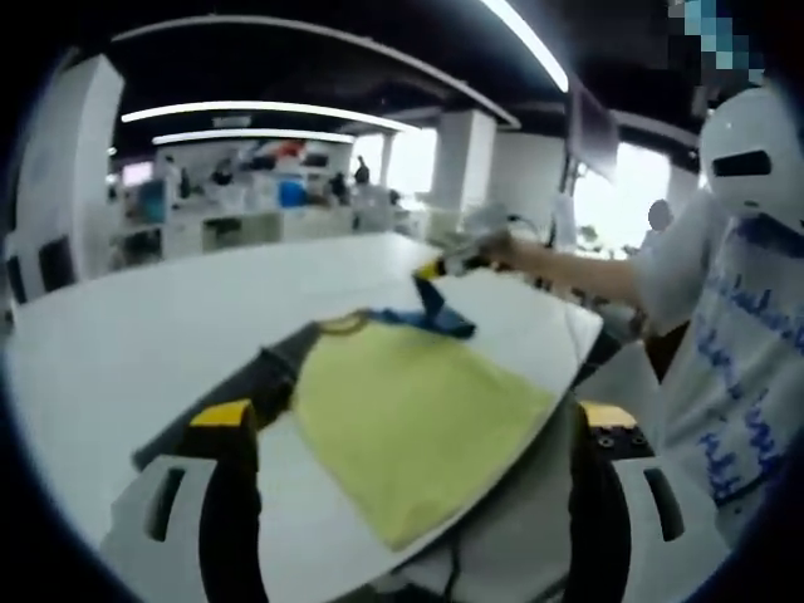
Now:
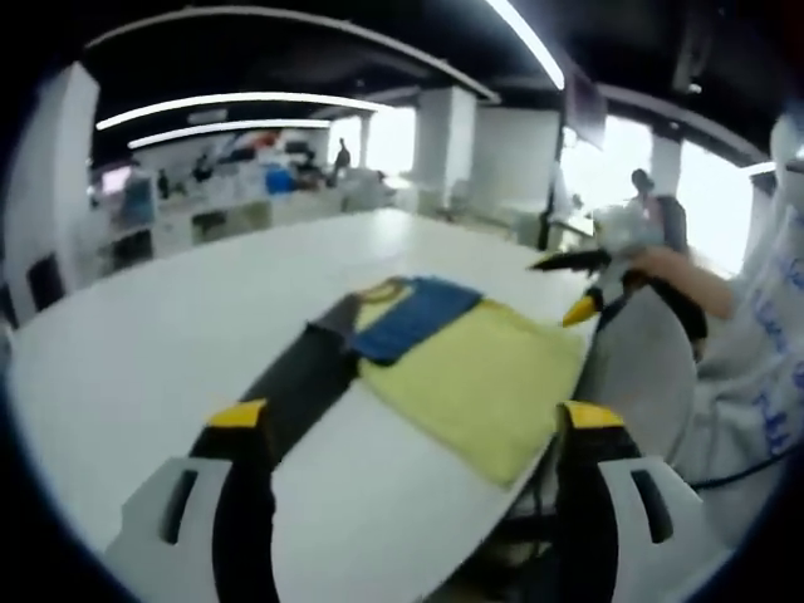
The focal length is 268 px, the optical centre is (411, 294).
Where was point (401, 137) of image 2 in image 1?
[421, 158]
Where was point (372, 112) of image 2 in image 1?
[394, 131]
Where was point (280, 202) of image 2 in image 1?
[291, 215]
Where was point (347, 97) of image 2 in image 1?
[370, 114]
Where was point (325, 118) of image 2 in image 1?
[349, 133]
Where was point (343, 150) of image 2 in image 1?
[362, 167]
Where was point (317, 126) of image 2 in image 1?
[340, 140]
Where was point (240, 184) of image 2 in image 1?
[254, 193]
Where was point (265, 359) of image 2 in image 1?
[218, 377]
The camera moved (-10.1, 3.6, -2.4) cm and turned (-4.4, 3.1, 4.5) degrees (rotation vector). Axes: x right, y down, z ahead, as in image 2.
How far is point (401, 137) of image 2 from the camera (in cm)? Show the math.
Same point in image 1: (421, 158)
Lens distortion: too large to triangulate
Estimated depth ≈ 494.2 cm
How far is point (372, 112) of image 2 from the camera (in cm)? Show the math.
Same point in image 1: (394, 131)
Lens distortion: too large to triangulate
Estimated depth ≈ 511.4 cm
